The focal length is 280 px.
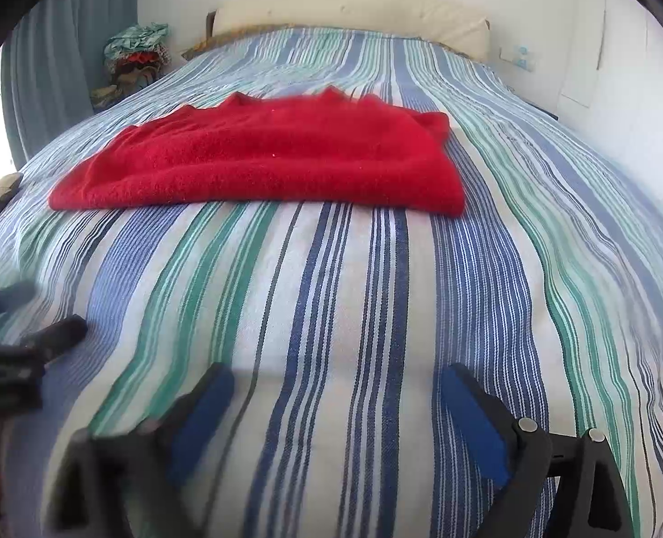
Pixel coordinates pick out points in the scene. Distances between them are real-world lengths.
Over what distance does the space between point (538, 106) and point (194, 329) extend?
184.0 cm

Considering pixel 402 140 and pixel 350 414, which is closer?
pixel 350 414

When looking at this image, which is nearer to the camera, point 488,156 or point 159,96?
point 488,156

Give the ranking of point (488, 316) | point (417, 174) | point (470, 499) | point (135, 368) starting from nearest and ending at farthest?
point (470, 499), point (135, 368), point (488, 316), point (417, 174)

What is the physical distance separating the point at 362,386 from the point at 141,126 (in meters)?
0.382

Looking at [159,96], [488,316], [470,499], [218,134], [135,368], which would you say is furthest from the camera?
[159,96]

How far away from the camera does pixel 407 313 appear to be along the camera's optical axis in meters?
0.111

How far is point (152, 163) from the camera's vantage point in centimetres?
19.0

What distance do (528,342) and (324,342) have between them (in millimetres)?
91

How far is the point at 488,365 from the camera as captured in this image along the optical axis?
9.6cm

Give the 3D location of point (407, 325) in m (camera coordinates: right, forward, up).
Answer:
(0.030, 0.108, -0.022)

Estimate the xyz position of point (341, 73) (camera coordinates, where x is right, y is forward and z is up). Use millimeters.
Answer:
(28, 763, 654)

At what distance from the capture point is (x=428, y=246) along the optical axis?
13.8 centimetres

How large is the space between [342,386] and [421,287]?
0.186 feet

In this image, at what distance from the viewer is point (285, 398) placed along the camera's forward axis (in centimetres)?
9.0

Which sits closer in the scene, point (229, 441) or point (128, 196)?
point (229, 441)

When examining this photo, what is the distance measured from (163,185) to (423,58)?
4.352 ft

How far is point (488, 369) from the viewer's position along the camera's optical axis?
9.5cm

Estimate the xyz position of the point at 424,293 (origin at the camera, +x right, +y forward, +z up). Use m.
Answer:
(0.041, 0.118, -0.011)

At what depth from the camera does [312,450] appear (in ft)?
0.255

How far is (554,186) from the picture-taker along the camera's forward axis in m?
0.216

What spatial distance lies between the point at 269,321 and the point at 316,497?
0.069 m

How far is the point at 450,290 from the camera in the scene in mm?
119
